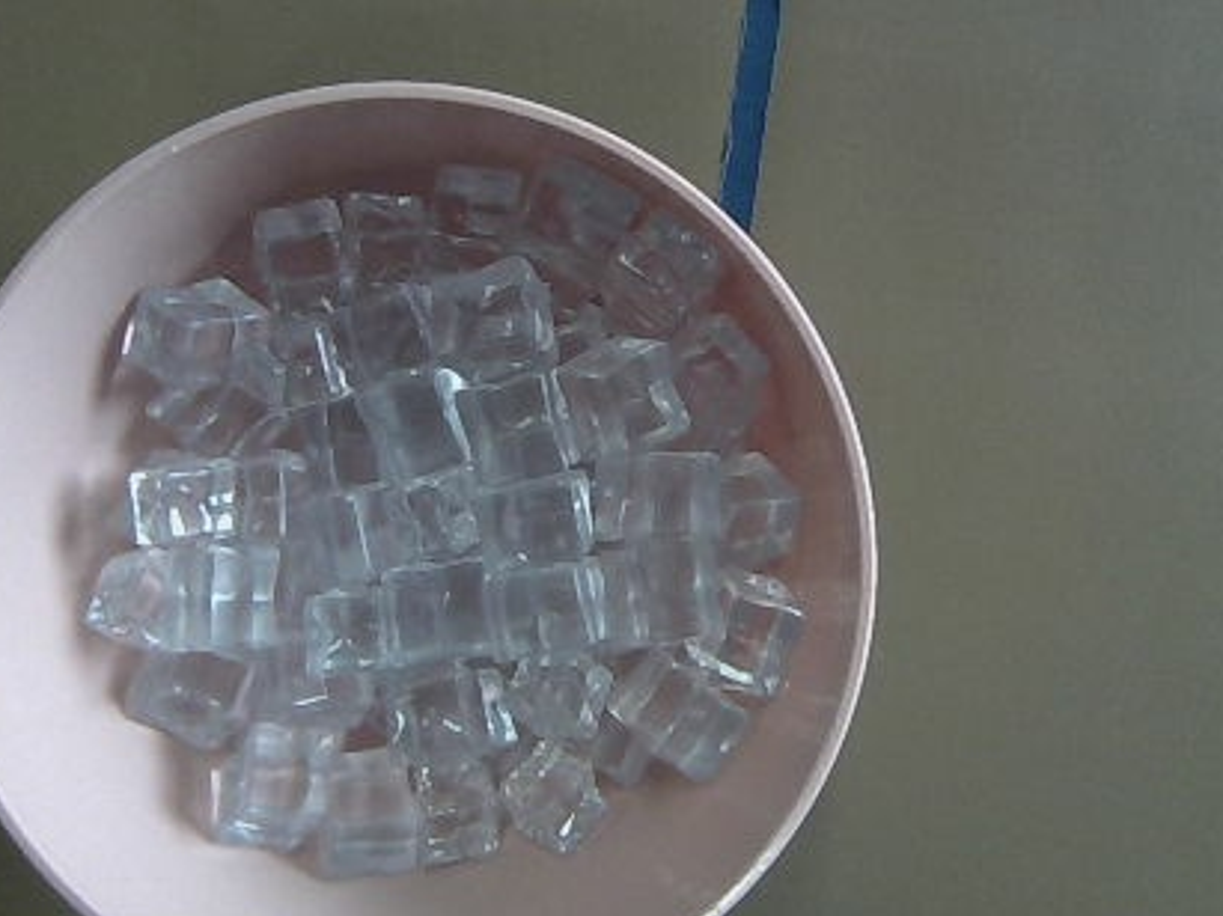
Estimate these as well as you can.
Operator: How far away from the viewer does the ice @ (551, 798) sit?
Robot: Depth: 0.347 m.
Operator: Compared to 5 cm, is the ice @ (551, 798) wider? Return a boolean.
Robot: False
